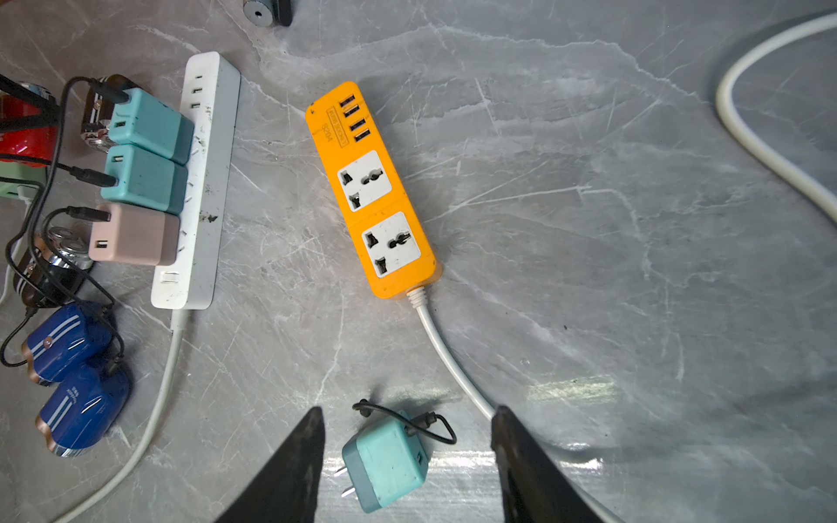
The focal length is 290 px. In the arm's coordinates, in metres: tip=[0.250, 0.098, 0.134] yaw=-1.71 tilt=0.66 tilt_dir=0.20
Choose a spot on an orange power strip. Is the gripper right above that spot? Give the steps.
Orange power strip: at (399, 262)
Spot straight below the gripper: (451, 358)
Gap right in the picture ≈ -0.032 m
Gap up in the picture ≈ 0.062 m
Picture right, in the arm's axes = (cos(yaw), sin(yaw)) = (cos(-1.71), sin(-1.71)) = (-0.139, -0.990)
Picture up, in the arm's axes = (-sin(yaw), cos(yaw)) = (0.990, -0.139)
Move = gap right × picture right + gap up × picture up = -0.032 × (-0.139, -0.990) + 0.062 × (0.990, -0.139) = (0.066, 0.023) m
New position = tip + move = (0.250, 0.098) + (0.066, 0.023) = (0.316, 0.121) m
Distance to move = √(0.066² + 0.023²) = 0.070 m
Lined up (within 0.02 m)? 0.070 ≥ 0.02, so no
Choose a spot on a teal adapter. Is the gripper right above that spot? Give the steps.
Teal adapter: at (146, 124)
Spot straight below the gripper: (451, 358)
Gap right in the picture ≈ -0.228 m
Gap up in the picture ≈ 0.163 m
Picture right, in the arm's axes = (cos(yaw), sin(yaw)) = (cos(-1.71), sin(-1.71)) = (-0.139, -0.990)
Picture up, in the arm's axes = (-sin(yaw), cos(yaw)) = (0.990, -0.139)
Move = gap right × picture right + gap up × picture up = -0.228 × (-0.139, -0.990) + 0.163 × (0.990, -0.139) = (0.193, 0.203) m
New position = tip + move = (0.250, 0.098) + (0.193, 0.203) = (0.443, 0.301) m
Distance to move = √(0.193² + 0.203²) = 0.280 m
Lined up (within 0.02 m)? 0.280 ≥ 0.02, so no
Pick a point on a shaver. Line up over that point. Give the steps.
Shaver: at (71, 336)
Spot straight below the gripper: (451, 358)
Gap right in the picture ≈ -0.337 m
Gap up in the picture ≈ 0.005 m
Picture right, in the arm's axes = (cos(yaw), sin(yaw)) = (cos(-1.71), sin(-1.71)) = (-0.139, -0.990)
Picture up, in the arm's axes = (-sin(yaw), cos(yaw)) = (0.990, -0.139)
Move = gap right × picture right + gap up × picture up = -0.337 × (-0.139, -0.990) + 0.005 × (0.990, -0.139) = (0.052, 0.333) m
New position = tip + move = (0.250, 0.098) + (0.052, 0.333) = (0.302, 0.431) m
Distance to move = √(0.052² + 0.333²) = 0.337 m
Lined up before moving (within 0.02 m)? 0.337 ≥ 0.02, so no
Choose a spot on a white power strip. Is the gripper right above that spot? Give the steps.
White power strip: at (184, 280)
Spot straight below the gripper: (451, 358)
Gap right in the picture ≈ -0.220 m
Gap up in the picture ≈ 0.052 m
Picture right, in the arm's axes = (cos(yaw), sin(yaw)) = (cos(-1.71), sin(-1.71)) = (-0.139, -0.990)
Picture up, in the arm's axes = (-sin(yaw), cos(yaw)) = (0.990, -0.139)
Move = gap right × picture right + gap up × picture up = -0.220 × (-0.139, -0.990) + 0.052 × (0.990, -0.139) = (0.082, 0.211) m
New position = tip + move = (0.250, 0.098) + (0.082, 0.211) = (0.332, 0.309) m
Distance to move = √(0.082² + 0.211²) = 0.226 m
Lined up (within 0.02 m)? 0.226 ≥ 0.02, so no
